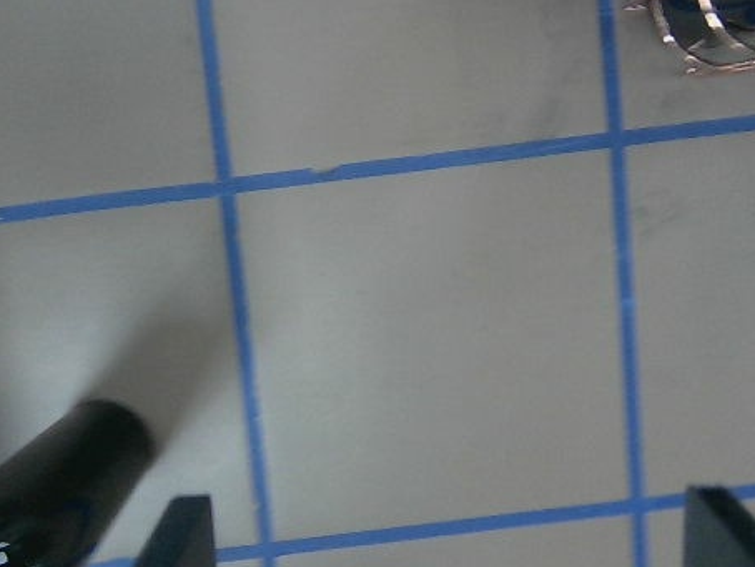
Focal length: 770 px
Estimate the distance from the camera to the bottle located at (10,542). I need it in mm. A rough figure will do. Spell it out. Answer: Three hundred thirty-six millimetres
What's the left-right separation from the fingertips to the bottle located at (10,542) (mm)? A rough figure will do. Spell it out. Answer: Left one hundred seventy-six millimetres
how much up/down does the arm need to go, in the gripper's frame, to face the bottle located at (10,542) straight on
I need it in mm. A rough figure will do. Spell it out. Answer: Down one hundred one millimetres
